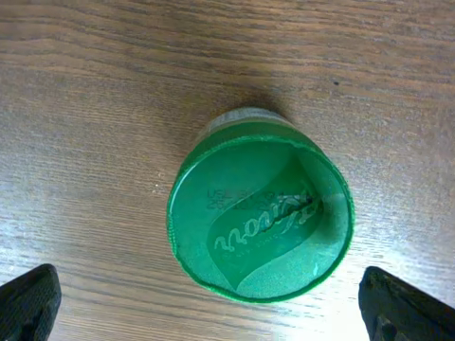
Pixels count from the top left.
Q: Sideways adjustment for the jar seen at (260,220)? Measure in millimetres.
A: right: 19 mm
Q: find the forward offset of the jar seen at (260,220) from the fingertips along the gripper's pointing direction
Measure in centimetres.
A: 2.2 cm
